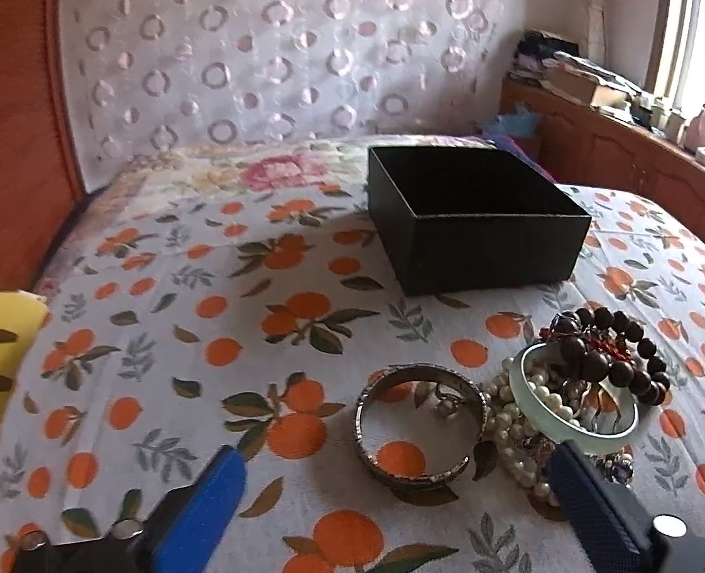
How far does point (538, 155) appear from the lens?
178.1 centimetres

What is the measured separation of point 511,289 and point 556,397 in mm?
113

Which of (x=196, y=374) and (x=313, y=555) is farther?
(x=196, y=374)

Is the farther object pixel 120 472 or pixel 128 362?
pixel 128 362

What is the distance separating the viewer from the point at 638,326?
19.0cm

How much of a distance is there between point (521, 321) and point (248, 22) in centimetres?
201.7

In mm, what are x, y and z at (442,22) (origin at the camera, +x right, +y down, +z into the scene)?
(420, -1450, 1695)

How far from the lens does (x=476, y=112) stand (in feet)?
6.68

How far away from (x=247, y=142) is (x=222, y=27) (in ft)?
2.20

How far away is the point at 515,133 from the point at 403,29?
2.680ft

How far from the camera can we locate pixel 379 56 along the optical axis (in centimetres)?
180.6

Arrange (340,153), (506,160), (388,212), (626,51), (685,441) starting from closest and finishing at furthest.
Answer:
(685,441), (388,212), (506,160), (340,153), (626,51)

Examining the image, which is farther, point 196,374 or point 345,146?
point 345,146

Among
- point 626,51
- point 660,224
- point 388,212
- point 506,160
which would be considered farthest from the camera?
point 626,51

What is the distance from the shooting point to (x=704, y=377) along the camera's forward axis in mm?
176

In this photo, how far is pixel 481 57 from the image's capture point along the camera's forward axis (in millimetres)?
1843

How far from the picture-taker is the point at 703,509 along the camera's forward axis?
0.11 metres

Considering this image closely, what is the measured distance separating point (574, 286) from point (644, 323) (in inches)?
2.38

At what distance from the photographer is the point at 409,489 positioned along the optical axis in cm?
14.0

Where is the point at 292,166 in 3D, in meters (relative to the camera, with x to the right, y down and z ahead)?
(-0.188, -0.369, 1.143)

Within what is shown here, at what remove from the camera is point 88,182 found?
1.80 metres

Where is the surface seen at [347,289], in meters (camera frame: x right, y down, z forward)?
(-0.003, 0.002, 0.245)

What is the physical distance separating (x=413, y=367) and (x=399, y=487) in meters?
0.06
